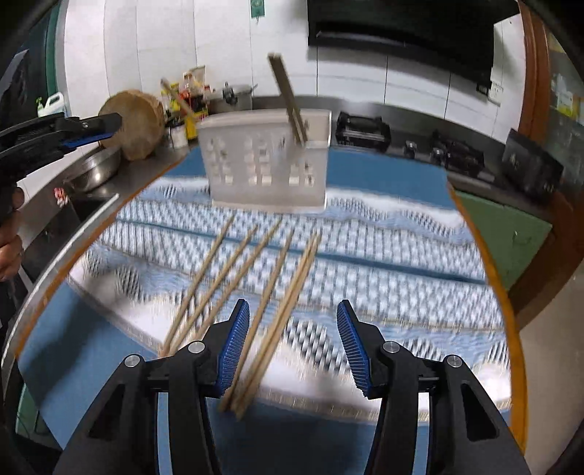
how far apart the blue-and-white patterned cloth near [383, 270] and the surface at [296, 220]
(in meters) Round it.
0.14 meters
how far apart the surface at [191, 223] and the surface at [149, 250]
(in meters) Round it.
0.08 meters
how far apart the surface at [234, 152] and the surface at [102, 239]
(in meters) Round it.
0.31 meters
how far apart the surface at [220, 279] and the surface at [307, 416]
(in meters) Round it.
0.18 meters
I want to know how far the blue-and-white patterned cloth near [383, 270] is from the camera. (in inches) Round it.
10 inches
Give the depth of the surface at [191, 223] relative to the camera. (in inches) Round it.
13 inches
